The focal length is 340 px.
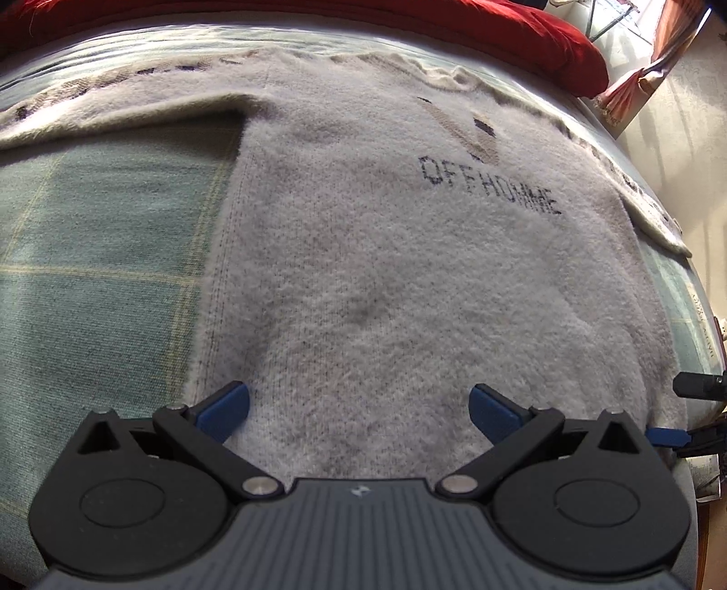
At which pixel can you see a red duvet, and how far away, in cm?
(522, 41), 57.4 cm

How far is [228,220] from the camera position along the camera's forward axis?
17.1 centimetres

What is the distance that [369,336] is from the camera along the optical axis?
169 mm

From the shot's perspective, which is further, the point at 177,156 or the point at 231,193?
the point at 177,156

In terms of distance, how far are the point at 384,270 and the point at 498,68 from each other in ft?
2.274

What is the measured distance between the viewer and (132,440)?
0.066 meters

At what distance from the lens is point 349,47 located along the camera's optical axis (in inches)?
16.02

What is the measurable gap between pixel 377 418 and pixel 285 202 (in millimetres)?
136

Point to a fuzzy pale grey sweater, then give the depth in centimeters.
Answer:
(386,272), 18.9 centimeters

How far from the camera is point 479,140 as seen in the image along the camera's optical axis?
0.304m

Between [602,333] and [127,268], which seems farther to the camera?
[602,333]

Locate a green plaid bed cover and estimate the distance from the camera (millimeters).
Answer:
(91, 282), 148 millimeters

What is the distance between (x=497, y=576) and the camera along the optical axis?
0.034 meters

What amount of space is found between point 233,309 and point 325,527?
121 mm

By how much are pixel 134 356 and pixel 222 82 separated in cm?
27.1

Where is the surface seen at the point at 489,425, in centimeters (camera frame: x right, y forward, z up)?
(4.8, 11.5, -4.5)

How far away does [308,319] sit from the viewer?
165 mm

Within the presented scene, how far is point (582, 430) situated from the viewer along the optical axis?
0.072 m

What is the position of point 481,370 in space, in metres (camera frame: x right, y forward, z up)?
(0.067, 0.176, -0.036)

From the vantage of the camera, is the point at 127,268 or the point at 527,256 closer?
the point at 127,268
